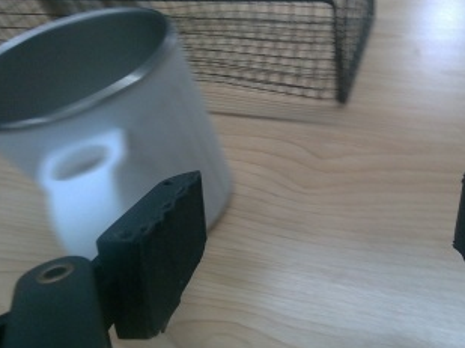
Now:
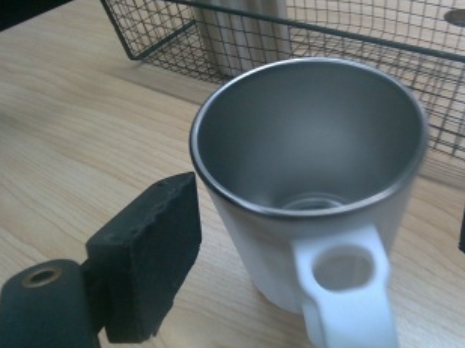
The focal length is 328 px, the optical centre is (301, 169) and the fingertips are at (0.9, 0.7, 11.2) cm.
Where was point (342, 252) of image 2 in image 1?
[88, 154]
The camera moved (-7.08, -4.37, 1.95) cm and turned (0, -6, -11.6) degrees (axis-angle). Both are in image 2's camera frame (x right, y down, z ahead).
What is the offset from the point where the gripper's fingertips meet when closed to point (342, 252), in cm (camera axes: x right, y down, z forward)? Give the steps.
In image 1: (88, 154)
Lens distortion: small
Corrected for the turn = (88, 154) rotated by (0, 6, 11.6) degrees = (140, 118)
Disparity in x = 140 − 342 = -202 px
Pixels from centre = 140 − 301 = -161 px
Depth = (focal length × move right − pixels from centre × move ahead) ÷ disparity = (328 × (-7.08) − (-161) × 1.95) ÷ (-202) = (-2322.24 − (-313.95)) ÷ (-202) = -2008.29 ÷ (-202) = 9.9 cm
Right of the camera = (x − centre x) × depth ÷ focal length = (342 − 301) × 9.9 ÷ 328 = 1.2 cm
Down from the camera = (y − centre y) × depth ÷ focal length = (252 − 169) × 9.9 ÷ 328 = 2.5 cm
Offset = (right, down, depth) − fingertips = (1.2, 2.5, 9.9) − (0.9, 0.7, 11.2) = (0.3, 1.8, -1.3) cm
Between the fingers? maybe
